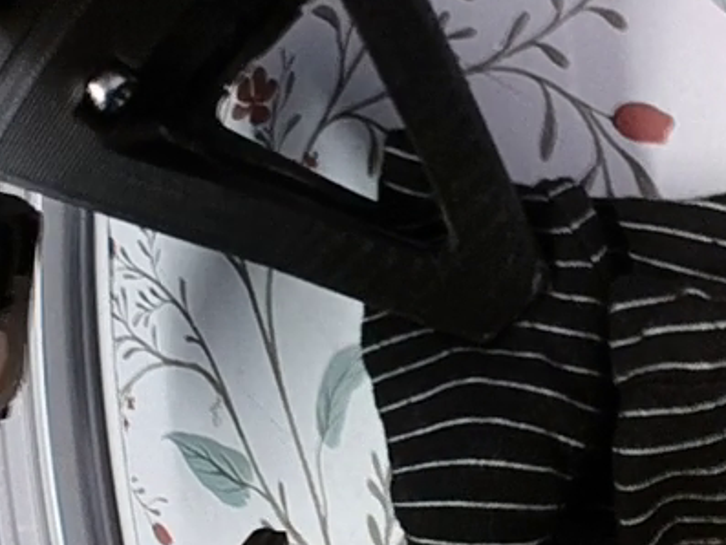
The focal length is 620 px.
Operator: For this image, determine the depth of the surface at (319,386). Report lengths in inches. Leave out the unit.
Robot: 5.2
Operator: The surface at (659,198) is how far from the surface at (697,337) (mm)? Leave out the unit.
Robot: 26
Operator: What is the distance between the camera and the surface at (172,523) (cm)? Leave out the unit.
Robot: 15.6
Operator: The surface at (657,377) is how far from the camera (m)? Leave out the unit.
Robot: 0.085
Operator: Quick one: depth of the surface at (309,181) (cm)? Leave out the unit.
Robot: 10.3
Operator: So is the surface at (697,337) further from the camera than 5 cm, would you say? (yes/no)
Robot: Yes
